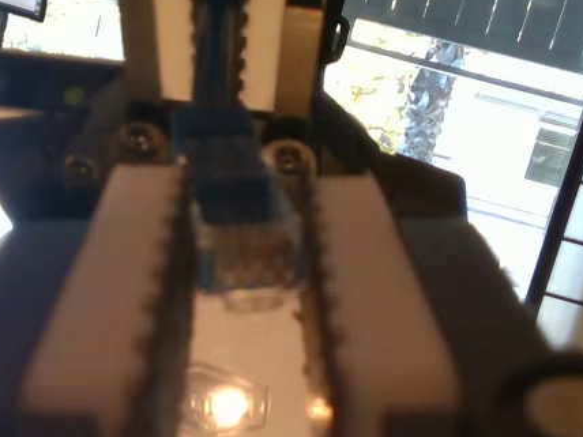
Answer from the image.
What's the distance from my viewpoint to the spot at (401, 2)? Roughly is fine.
Answer:
Somewhere near 2.8 metres.
Depth-wise, the spot at (488, 430) or the spot at (512, 226): which comes first?
Answer:
That's the spot at (488, 430).
Can you estimate how far the spot at (401, 2) is from the spot at (488, 430)? Roughly is fine.
Answer:
Estimated: 2.8 metres.
What is the depth value of the spot at (544, 162)? Roughly is fine.
Answer:
Its depth is about 2.8 metres.
